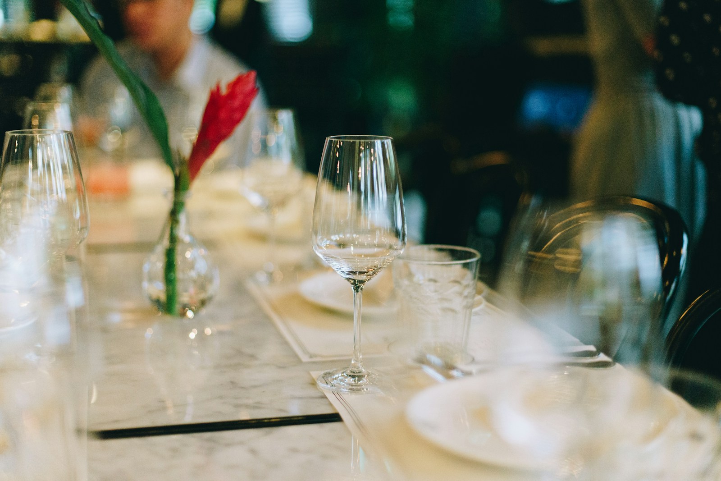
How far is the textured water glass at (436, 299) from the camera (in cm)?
85.8
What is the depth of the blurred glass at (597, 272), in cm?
84.9
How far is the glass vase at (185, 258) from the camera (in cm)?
104.9
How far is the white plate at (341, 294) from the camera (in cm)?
113.2
